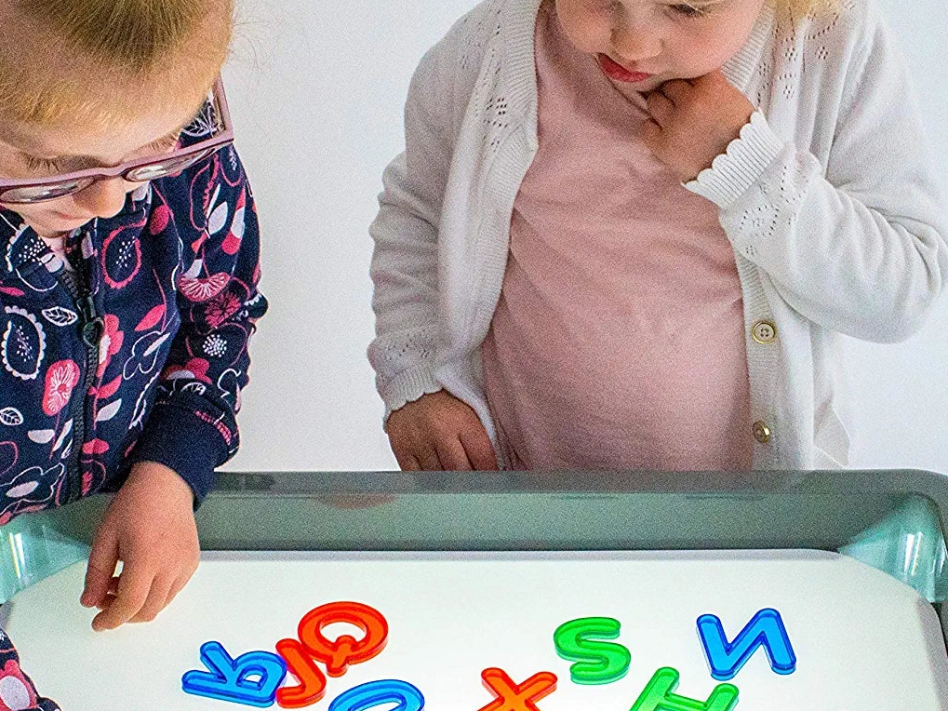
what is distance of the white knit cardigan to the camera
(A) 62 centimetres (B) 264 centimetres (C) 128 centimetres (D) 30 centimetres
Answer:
C
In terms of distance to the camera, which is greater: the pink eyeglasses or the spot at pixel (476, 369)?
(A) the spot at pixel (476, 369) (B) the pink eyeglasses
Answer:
A
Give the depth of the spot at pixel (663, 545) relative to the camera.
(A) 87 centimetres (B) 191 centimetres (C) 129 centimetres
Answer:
C
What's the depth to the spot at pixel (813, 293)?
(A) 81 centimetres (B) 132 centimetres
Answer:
B
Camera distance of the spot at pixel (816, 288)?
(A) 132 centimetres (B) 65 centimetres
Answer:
A
